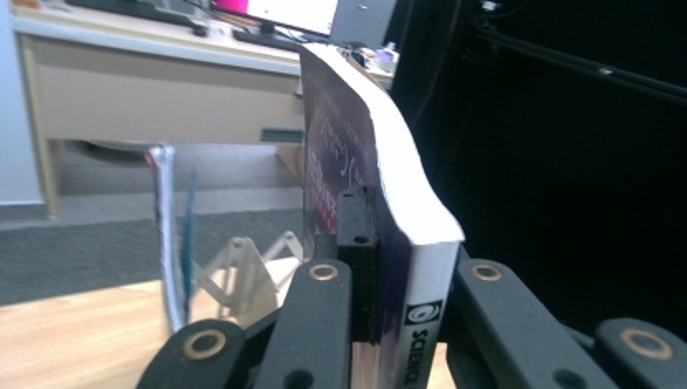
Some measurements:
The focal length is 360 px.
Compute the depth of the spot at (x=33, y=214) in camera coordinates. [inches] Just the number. 53.8
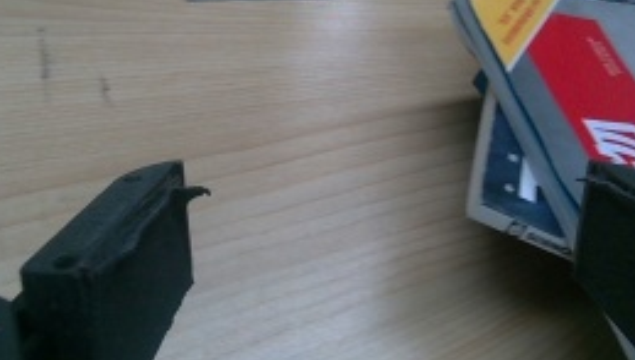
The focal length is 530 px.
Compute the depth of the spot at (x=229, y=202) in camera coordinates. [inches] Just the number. 7.9
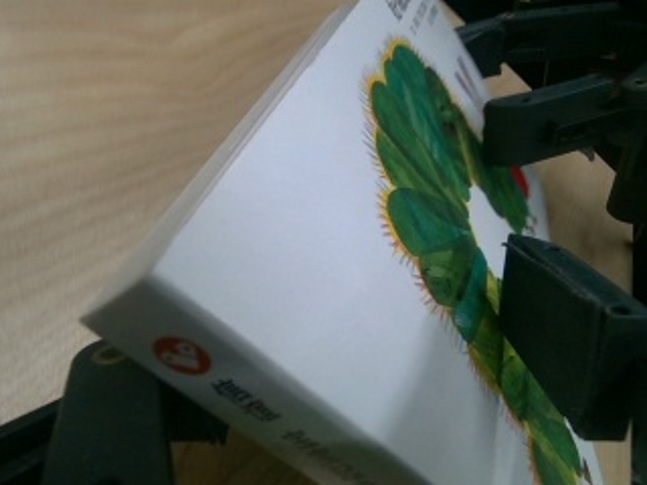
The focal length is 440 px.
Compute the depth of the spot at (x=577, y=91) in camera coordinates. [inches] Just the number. 5.3
